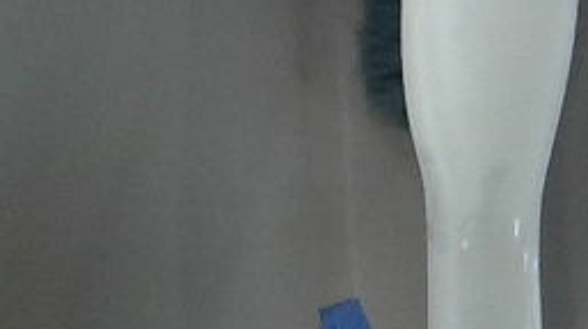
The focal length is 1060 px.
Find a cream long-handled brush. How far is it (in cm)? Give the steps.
Location: (504, 17)
Edges: (408, 100), (561, 109)
Size in pixels = √((561 - 408)² + (109 - 100)²) = 153 px
Physical size ≈ 3.2 cm
Distance from the camera = focal length · physical size / size in pixels = 1060 · 3.2 / 153 = 22.2 cm
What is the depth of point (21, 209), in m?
0.270
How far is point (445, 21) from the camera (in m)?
0.216
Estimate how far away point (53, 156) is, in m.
0.269
